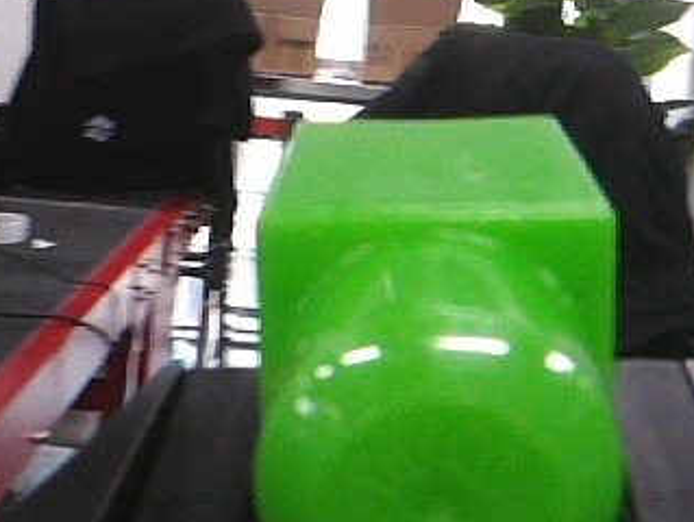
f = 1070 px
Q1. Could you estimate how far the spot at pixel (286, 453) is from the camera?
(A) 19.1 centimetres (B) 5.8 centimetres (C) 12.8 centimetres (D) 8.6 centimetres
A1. D

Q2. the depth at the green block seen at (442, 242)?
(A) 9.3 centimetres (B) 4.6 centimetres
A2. A

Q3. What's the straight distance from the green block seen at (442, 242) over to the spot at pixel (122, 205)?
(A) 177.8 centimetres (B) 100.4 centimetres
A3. A

